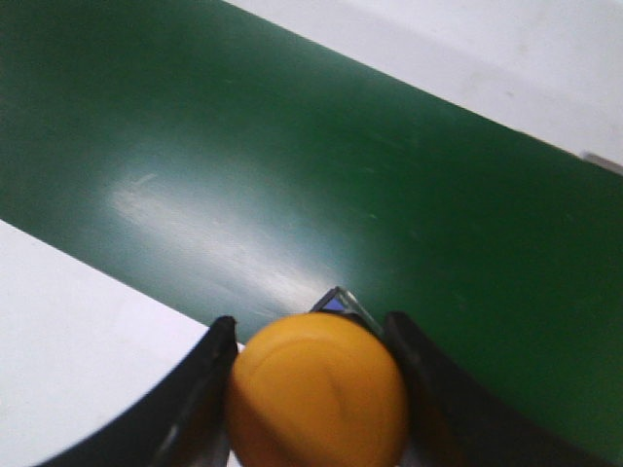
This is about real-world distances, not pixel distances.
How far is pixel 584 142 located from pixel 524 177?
0.10m

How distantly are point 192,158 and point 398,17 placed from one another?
0.593ft

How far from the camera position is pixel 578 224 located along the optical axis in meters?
0.22

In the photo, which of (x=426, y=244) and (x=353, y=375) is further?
(x=426, y=244)

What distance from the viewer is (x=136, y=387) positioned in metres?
0.28

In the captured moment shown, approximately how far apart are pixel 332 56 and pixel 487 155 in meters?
0.09

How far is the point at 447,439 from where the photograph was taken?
0.229 ft

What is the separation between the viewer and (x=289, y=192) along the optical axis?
22.8cm

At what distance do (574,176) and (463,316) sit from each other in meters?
0.08

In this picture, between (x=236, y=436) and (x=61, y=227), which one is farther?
(x=61, y=227)

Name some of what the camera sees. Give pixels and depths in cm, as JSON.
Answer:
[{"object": "yellow button", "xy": [320, 391], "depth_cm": 9.3}]

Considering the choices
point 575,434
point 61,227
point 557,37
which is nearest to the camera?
point 575,434

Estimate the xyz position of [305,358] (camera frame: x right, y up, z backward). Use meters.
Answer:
(-0.001, -0.027, -0.096)

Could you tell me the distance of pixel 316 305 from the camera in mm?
218

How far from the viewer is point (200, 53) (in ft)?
0.80

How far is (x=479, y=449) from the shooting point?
0.06 m

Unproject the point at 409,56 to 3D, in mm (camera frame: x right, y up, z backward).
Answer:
(66, 108, -316)

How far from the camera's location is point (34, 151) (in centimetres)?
23.9
